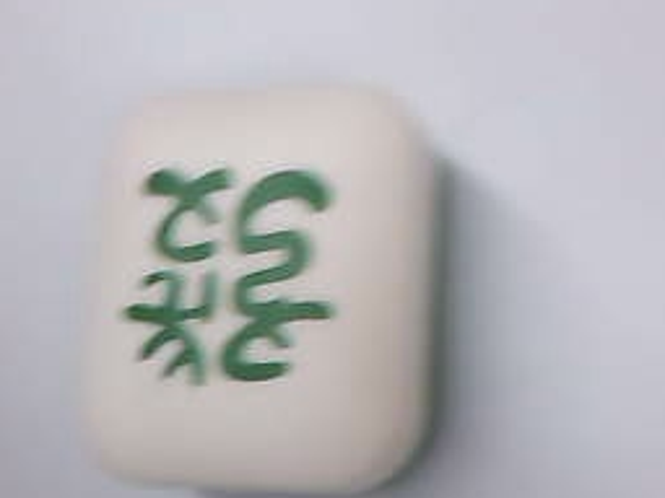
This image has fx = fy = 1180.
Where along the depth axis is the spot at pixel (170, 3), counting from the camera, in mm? 374 millimetres
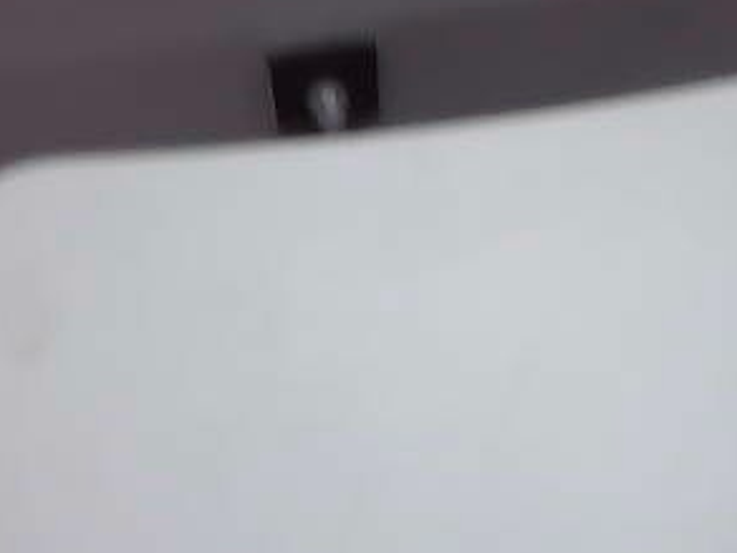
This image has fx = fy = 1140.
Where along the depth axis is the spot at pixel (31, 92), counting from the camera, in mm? 914 millimetres
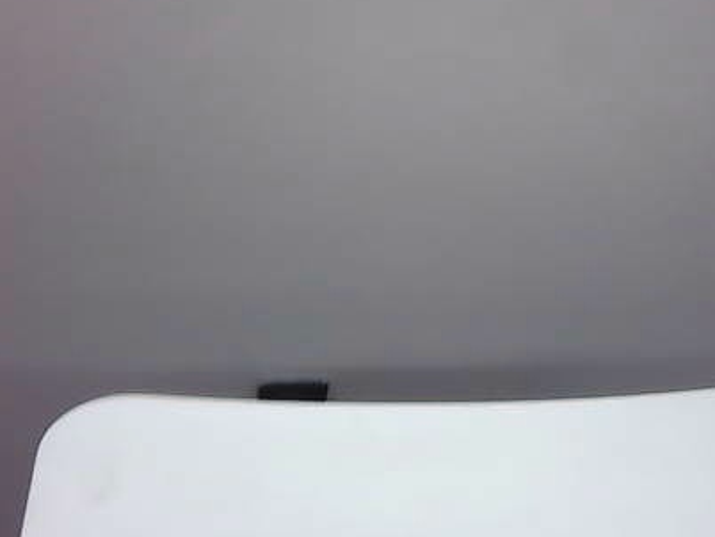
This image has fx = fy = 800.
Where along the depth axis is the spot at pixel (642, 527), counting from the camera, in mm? 507 millimetres
